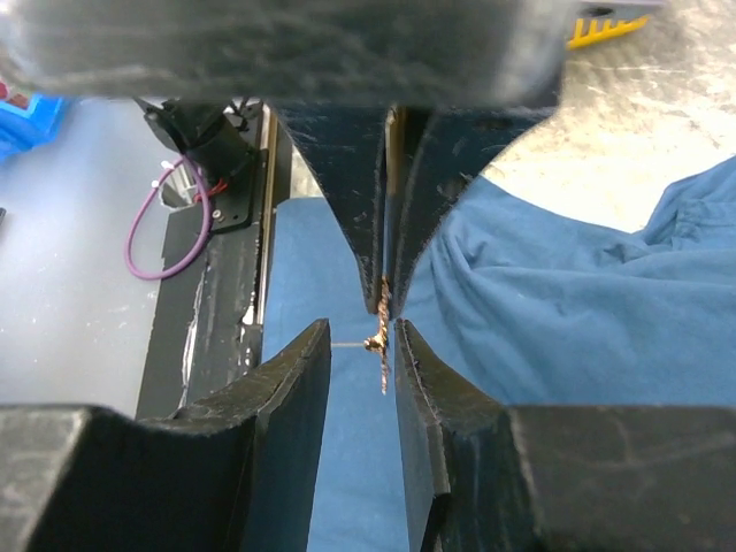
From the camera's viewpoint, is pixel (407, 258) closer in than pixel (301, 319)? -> yes
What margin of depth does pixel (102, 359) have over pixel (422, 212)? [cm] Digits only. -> 34.9
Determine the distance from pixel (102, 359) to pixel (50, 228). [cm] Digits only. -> 26.3
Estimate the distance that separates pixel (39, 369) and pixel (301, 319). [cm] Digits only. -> 31.6
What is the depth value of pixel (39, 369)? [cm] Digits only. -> 49.3
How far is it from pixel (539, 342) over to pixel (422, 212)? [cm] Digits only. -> 19.0
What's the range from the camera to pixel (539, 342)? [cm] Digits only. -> 28.1
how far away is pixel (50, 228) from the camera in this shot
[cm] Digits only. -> 61.5
